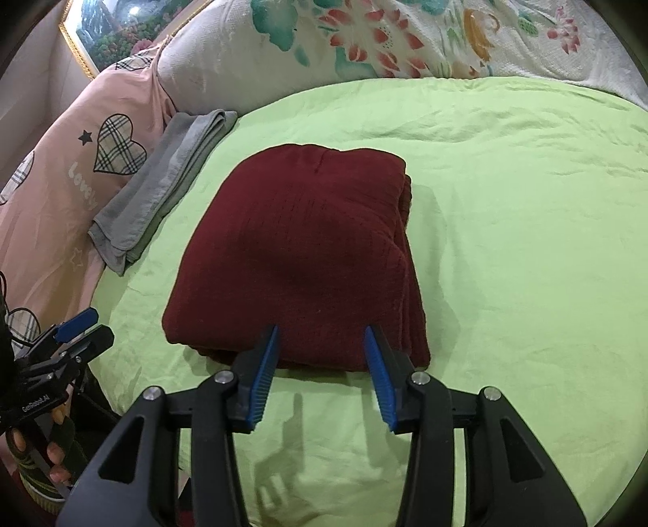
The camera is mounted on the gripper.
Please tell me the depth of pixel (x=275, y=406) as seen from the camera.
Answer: roughly 18.1 centimeters
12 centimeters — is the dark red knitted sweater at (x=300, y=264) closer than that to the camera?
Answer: no
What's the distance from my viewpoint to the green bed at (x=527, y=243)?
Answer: roughly 17.0 centimeters
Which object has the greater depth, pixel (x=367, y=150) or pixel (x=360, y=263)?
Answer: pixel (x=367, y=150)
